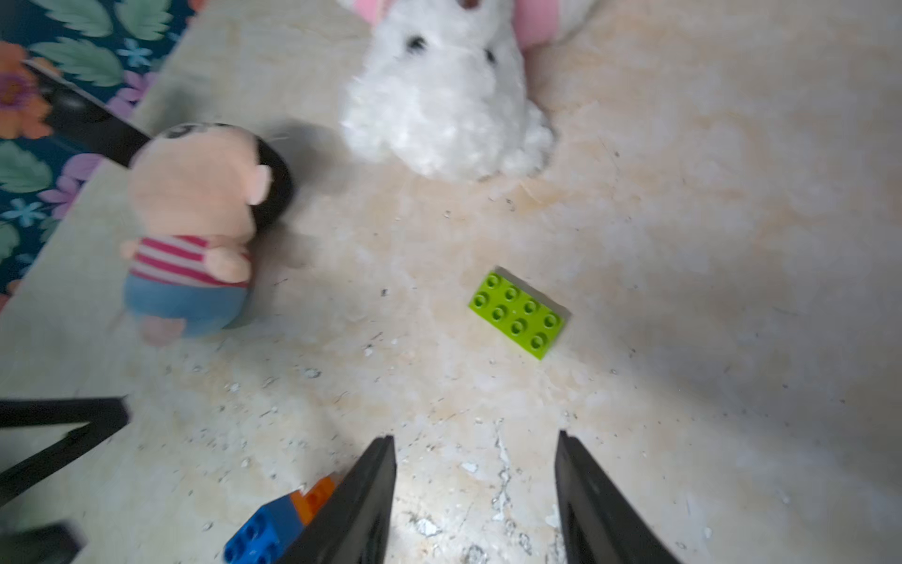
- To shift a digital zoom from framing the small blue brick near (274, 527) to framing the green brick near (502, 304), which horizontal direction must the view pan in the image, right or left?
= right
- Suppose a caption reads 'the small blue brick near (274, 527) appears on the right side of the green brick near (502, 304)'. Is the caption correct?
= no
